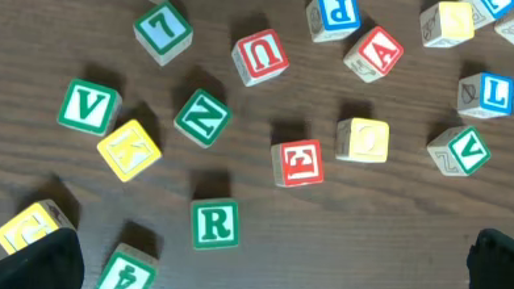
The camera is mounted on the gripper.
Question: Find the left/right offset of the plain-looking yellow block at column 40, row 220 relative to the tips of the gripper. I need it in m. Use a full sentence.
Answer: The horizontal offset in the image from the tool tip to the plain-looking yellow block at column 40, row 220 is 0.140m left.

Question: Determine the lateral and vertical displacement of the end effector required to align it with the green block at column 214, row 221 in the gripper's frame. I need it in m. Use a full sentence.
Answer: To center the green block at column 214, row 221 on the tool axis, the gripper moves 0.037m left and 0.121m down.

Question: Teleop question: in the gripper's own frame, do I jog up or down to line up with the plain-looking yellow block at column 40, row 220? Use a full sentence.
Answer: To aim directly at the plain-looking yellow block at column 40, row 220, the end effector must shift, in its own frame, down.

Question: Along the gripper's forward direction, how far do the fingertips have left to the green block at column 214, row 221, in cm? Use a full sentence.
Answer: The remaining forward travel before the fingers are even with the green block at column 214, row 221 is 14.7cm.

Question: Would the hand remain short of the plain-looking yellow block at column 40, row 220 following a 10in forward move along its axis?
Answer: Nope

